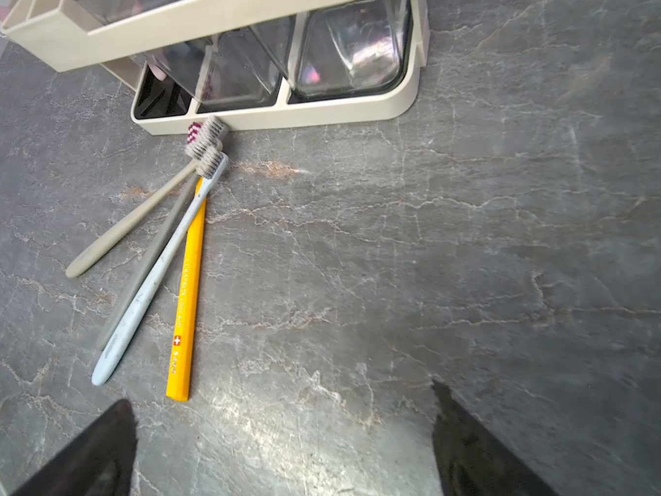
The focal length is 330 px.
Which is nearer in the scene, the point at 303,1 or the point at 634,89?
the point at 303,1

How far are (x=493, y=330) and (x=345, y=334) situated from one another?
6.8cm

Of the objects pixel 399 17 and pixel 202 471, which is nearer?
pixel 399 17

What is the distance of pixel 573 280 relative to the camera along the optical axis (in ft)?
0.515

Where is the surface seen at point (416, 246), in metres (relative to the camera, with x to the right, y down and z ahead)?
(0.043, -0.001, 0.179)

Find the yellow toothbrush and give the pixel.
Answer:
[186, 294]

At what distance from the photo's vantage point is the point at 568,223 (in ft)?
0.531

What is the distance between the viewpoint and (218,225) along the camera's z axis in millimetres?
223

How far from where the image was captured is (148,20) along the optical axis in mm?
143

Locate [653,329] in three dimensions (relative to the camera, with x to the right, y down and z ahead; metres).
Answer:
(0.121, 0.028, 0.146)

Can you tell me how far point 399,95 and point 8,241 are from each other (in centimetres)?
41.7

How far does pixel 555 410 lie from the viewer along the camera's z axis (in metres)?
0.149

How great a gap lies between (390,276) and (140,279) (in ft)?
0.579

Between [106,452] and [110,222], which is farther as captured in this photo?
[110,222]

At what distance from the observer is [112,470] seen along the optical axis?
8.2cm

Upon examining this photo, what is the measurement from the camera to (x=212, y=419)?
0.193m

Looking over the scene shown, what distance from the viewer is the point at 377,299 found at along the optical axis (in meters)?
0.179

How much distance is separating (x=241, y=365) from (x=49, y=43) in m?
0.210
